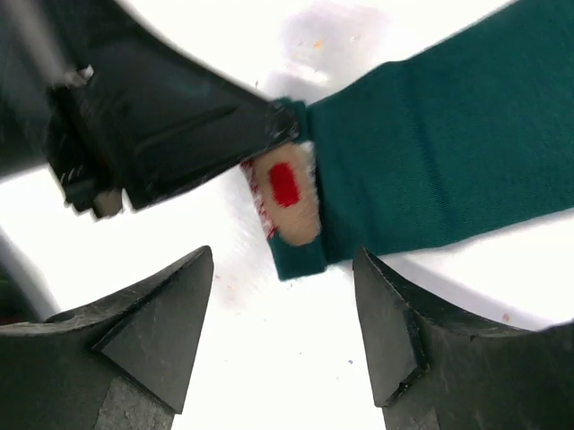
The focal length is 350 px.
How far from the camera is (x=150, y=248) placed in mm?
267

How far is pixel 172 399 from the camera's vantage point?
105 mm

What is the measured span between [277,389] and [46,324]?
165mm

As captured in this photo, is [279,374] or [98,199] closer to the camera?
[98,199]

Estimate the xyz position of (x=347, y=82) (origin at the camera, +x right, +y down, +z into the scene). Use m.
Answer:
(0.027, -0.067, 0.180)

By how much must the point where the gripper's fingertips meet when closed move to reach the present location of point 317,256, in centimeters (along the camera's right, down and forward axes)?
(1.7, 0.3, 2.9)

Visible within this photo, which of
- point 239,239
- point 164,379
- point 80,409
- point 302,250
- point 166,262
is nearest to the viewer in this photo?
point 80,409

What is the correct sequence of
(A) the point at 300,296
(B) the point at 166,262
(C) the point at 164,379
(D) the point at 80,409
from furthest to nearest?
(B) the point at 166,262 > (A) the point at 300,296 > (C) the point at 164,379 > (D) the point at 80,409

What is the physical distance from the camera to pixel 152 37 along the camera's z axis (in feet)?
0.412

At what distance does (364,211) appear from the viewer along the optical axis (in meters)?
0.173

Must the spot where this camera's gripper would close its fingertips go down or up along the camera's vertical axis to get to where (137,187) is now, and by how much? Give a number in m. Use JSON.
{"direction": "up", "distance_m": 0.028}

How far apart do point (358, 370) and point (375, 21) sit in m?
0.176

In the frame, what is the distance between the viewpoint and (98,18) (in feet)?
0.361

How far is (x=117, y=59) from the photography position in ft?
0.386

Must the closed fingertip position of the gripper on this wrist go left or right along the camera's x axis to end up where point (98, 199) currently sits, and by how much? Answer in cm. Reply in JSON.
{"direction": "left", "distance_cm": 6.0}

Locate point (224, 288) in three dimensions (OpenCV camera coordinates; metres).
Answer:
(-0.045, 0.049, 0.228)

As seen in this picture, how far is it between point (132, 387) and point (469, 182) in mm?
141

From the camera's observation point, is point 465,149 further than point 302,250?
No

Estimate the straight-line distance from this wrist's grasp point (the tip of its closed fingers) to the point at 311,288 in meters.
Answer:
0.053

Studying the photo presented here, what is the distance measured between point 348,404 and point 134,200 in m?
0.149

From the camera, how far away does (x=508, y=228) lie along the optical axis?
0.145m

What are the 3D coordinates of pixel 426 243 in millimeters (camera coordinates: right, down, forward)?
(59, 13, 158)

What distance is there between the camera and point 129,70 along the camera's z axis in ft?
0.398

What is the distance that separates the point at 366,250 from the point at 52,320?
10.3cm

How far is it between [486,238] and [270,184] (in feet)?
0.324

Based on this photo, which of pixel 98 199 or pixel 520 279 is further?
pixel 520 279

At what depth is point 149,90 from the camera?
0.128 m
